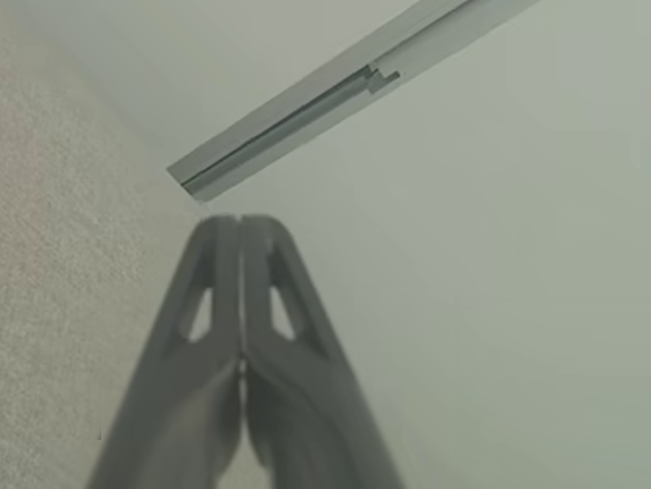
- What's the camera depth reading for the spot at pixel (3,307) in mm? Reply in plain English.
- The depth is 274 mm.
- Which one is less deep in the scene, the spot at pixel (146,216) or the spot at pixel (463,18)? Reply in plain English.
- That's the spot at pixel (146,216).
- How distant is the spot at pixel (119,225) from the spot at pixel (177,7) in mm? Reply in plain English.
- I'd say 399 mm.
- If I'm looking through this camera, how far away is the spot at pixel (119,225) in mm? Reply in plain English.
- It's about 382 mm away.
